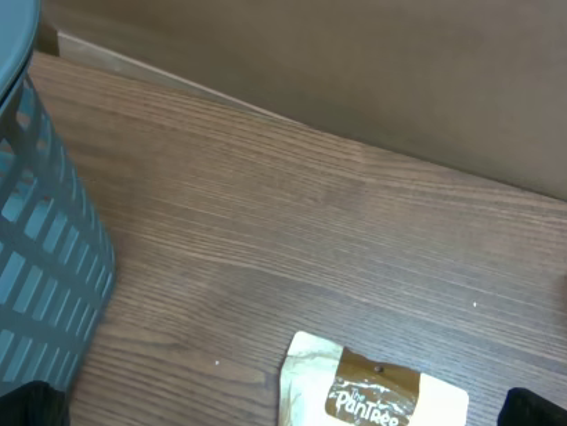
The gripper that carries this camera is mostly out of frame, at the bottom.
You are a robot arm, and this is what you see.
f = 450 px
How much distance separates the camera from the snack bag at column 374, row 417? Use a full sentence. Answer: The distance between the lens and the snack bag is 357 millimetres.
The snack bag on the left side of the tool? Reply YES or NO. Answer: NO.
on the wrist cam picture how far up or down is the snack bag from where the fingers aim
Use a full sentence. Answer: In the wrist view, the vertical jog that puts the tool tip in line with the snack bag is 204 millimetres down.
